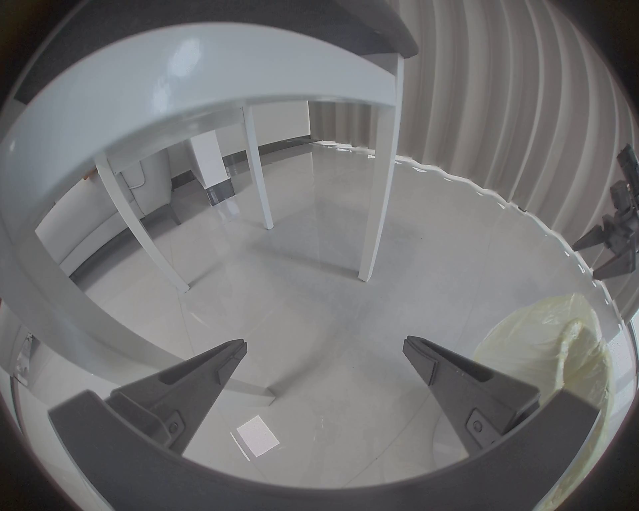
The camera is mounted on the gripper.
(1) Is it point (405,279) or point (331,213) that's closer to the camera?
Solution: point (405,279)
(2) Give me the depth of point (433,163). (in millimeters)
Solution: 999 millimeters
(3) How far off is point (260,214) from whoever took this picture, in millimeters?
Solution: 662 millimeters
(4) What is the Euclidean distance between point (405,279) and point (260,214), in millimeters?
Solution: 570 millimeters
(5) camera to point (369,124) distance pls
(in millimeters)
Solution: 1128 millimeters
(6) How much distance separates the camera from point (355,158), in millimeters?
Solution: 1187 millimeters
